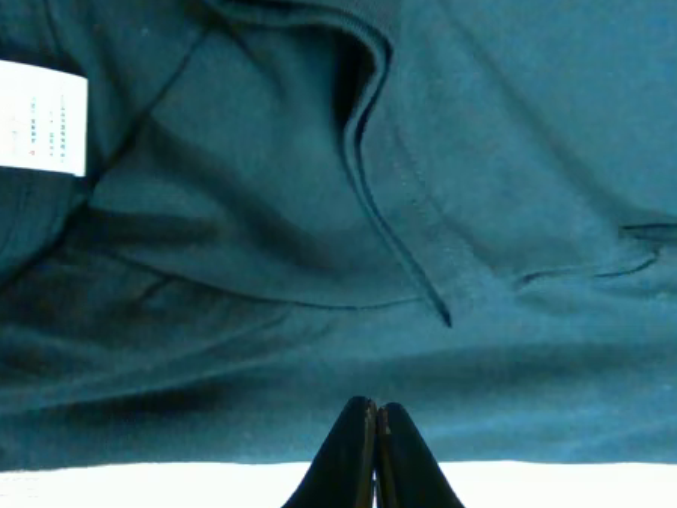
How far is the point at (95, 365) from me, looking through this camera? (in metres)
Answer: 0.150 m
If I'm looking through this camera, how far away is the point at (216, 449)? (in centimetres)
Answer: 18.1 cm
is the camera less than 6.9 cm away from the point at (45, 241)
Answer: no
